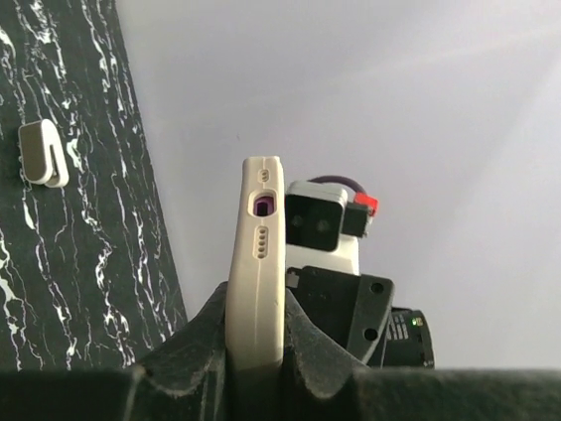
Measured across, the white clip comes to 0.041 meters.
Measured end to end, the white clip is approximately 0.064 meters.
